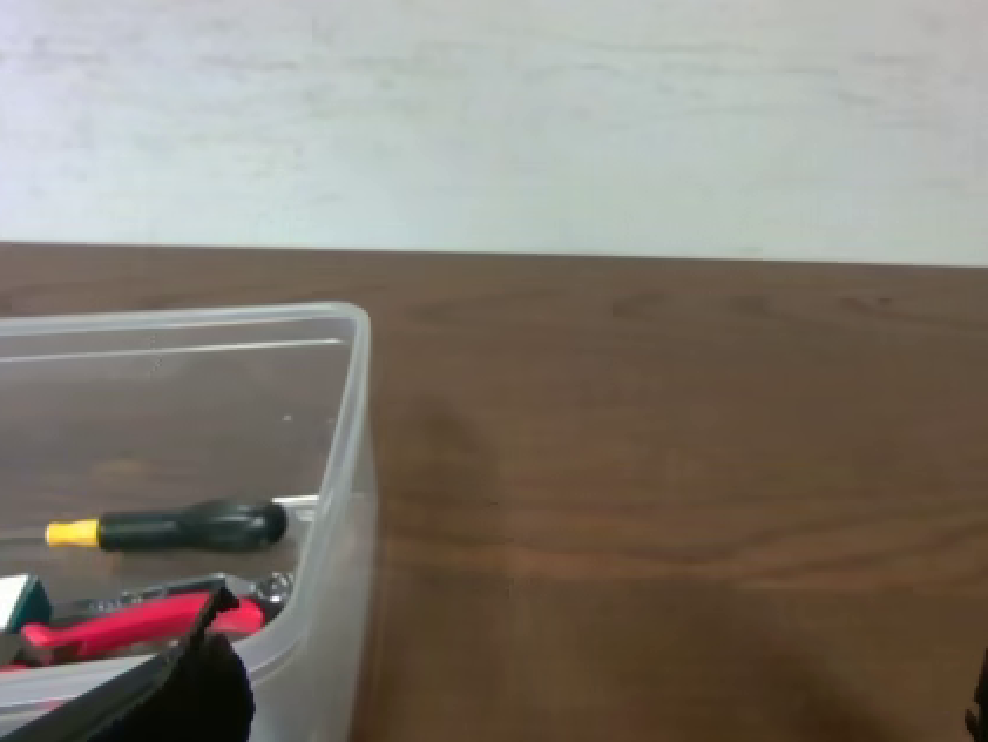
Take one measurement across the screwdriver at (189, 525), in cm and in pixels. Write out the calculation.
Physical size ≈ 10.2 cm
Endpoints: (50, 525), (287, 525)
Apparent size = 287 - 50 = 237 px
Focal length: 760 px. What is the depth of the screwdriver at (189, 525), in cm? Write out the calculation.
Depth = focal length × physical size / apparent size = 760 × 10.2 / 237 = 32.7 cm
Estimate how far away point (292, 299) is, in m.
0.547
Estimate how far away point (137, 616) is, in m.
0.270
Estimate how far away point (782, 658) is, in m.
0.297
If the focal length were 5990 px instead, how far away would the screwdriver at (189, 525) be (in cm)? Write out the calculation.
Depth = focal length × physical size / apparent size = 5990 × 10.2 / 237 = 257.8 cm
